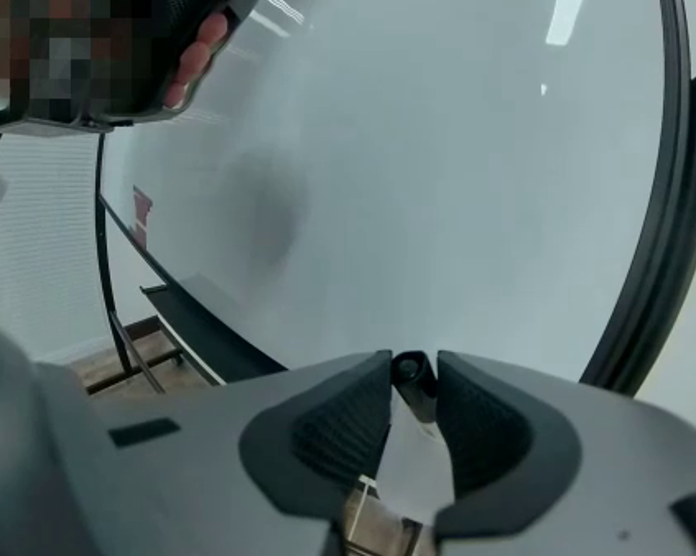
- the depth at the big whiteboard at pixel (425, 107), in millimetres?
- around 132 millimetres
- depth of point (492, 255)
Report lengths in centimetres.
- around 13.6 centimetres
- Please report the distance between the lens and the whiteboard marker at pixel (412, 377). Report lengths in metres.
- around 0.109 metres
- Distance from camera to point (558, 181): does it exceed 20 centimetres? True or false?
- false
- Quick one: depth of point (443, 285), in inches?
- around 6.2 inches
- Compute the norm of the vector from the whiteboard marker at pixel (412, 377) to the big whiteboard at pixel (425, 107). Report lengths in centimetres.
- around 15.9 centimetres
